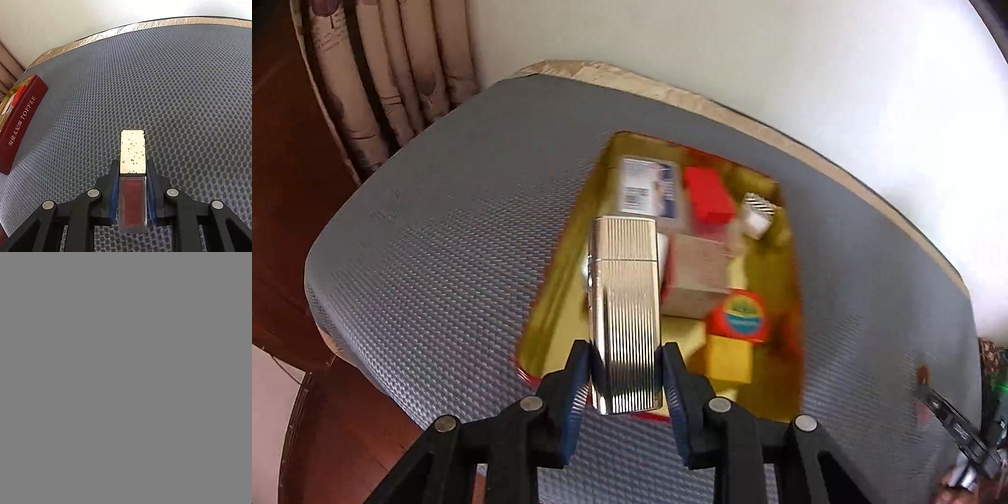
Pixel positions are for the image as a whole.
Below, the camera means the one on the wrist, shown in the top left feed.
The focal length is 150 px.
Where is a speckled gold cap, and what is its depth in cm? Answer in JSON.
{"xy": [133, 152], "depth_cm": 11.1}
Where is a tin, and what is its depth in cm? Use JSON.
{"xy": [18, 126], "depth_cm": 23.6}
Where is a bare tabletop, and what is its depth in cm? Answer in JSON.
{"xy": [217, 106], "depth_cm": 14.3}
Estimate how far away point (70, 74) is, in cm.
31.0
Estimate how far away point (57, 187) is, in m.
0.16
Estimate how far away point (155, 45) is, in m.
0.25
